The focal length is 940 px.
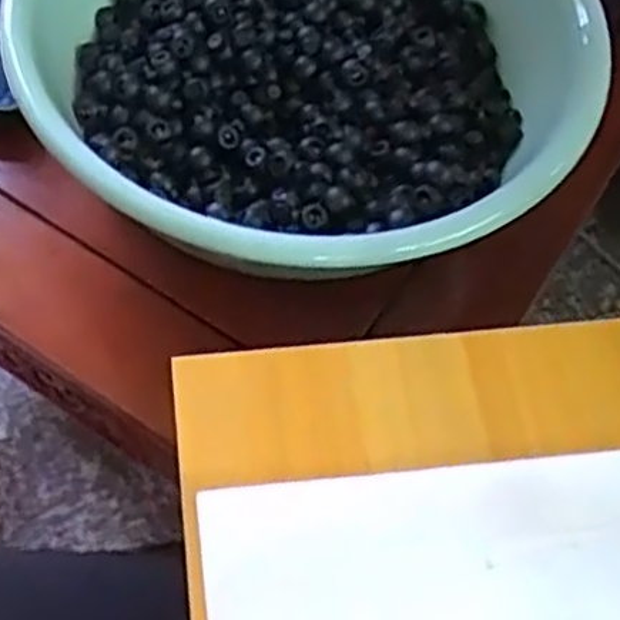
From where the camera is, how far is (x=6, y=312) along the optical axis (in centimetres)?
50.3

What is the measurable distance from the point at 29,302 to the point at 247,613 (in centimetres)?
25.0

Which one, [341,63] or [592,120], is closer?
[592,120]

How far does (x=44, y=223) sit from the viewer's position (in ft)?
1.74

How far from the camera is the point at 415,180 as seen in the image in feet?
1.61

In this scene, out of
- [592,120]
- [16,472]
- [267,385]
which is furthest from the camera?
[16,472]

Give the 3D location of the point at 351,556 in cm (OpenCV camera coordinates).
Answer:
(1.4, 8.4, 33.0)

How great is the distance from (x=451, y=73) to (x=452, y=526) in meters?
0.31

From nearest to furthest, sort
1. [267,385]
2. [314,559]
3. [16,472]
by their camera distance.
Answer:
[314,559], [267,385], [16,472]

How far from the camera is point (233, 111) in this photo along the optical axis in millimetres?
520

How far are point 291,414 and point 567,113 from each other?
233mm

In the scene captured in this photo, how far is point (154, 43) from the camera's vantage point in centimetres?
52.8

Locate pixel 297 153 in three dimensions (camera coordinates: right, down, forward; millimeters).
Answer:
(-7, -83, 499)

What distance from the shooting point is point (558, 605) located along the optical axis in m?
0.33

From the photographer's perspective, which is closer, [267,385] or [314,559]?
[314,559]

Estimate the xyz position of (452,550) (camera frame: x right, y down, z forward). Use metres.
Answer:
(0.048, 0.082, 0.333)

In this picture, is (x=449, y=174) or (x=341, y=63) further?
(x=341, y=63)

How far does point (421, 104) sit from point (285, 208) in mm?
113

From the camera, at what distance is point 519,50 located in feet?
1.88

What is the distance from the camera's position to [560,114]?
19.65 inches

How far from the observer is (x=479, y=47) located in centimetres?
59.5

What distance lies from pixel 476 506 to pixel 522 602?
3.4 centimetres

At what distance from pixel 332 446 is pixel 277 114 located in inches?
9.06
